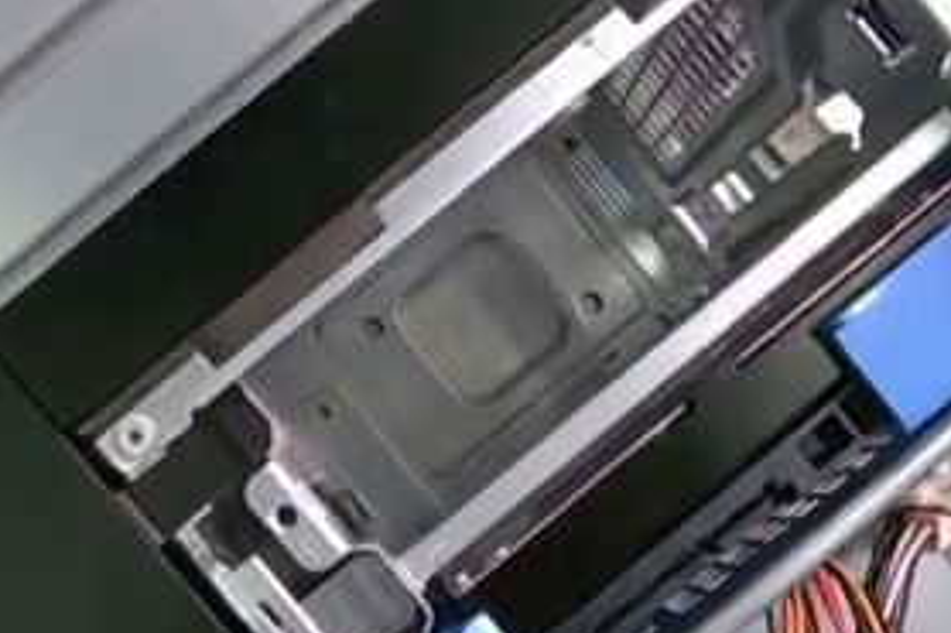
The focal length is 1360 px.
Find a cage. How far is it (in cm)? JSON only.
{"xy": [494, 323], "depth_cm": 35.6}
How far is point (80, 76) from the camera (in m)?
0.356
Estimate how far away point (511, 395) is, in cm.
35.7
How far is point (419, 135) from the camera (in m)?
0.183
